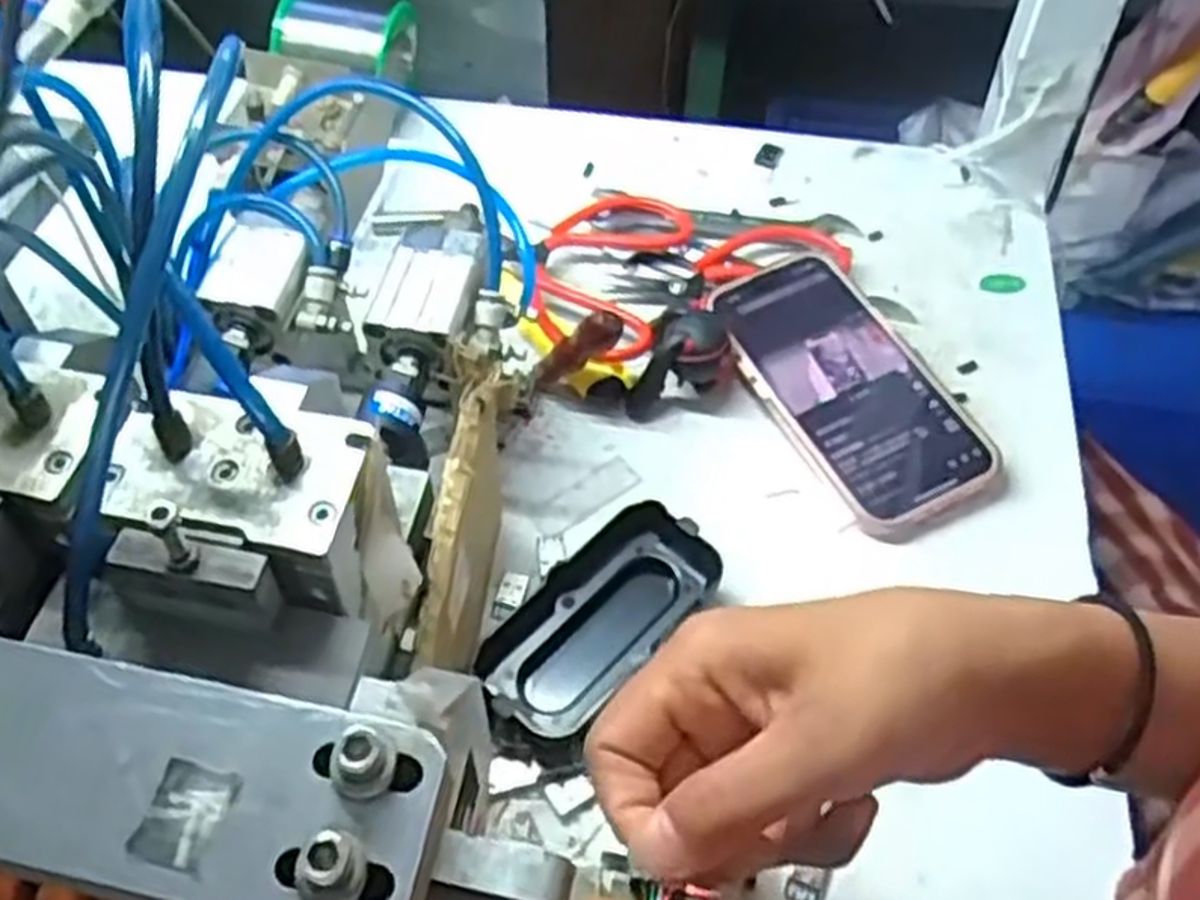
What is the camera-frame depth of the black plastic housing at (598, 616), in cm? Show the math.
Edges: (688, 521), (498, 736)
Physical size parallel to the image plane ≈ 11.9 cm
Apparent size = √((688 - 498)² + (736 - 521)²) = 287 px
Focal length ≈ 1060 px
Distance = focal length · physical size / apparent size = 1060 · 11.9 / 287 = 44.0 cm
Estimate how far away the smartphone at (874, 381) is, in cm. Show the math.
Edges: (749, 277), (947, 515)
Physical size parallel to the image plane ≈ 15.2 cm
Apparent size = √((947 - 749)² + (515 - 277)²) = 310 px
Distance = focal length · physical size / apparent size = 1060 · 15.2 / 310 = 52.0 cm
